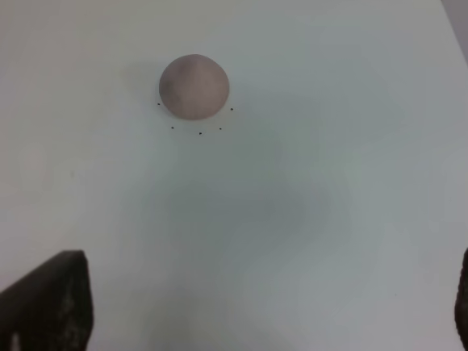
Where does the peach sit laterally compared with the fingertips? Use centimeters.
6.2 centimetres to the left.
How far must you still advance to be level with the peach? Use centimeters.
35.4 centimetres.
